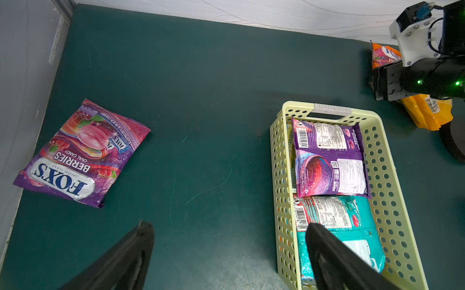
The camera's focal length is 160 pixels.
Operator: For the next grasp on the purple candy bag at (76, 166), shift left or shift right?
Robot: left
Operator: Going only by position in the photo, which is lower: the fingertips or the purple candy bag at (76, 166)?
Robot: the fingertips
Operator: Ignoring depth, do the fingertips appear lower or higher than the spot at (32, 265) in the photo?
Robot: higher
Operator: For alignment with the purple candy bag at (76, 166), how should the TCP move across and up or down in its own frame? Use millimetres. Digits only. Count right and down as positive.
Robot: [-242, 63]
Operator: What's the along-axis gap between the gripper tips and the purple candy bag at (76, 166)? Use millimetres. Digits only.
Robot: 150
